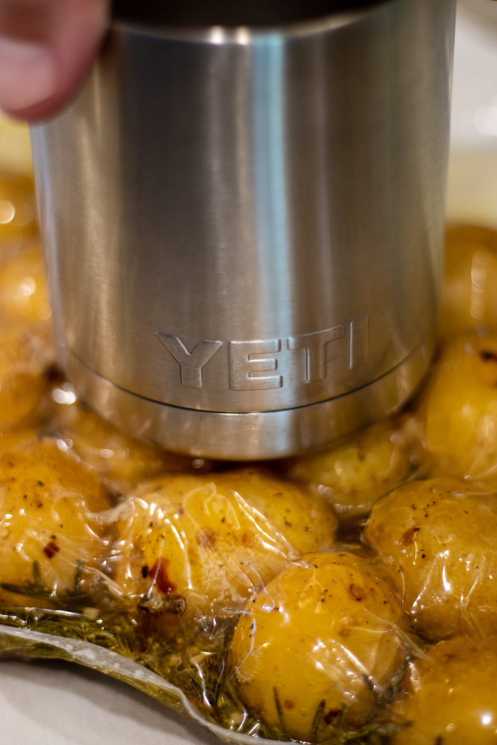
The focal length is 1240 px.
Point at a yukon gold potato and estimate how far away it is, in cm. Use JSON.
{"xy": [215, 538], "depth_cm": 25.1}
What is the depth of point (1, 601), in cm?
26.0
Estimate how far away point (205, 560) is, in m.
0.250
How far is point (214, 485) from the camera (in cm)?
26.0
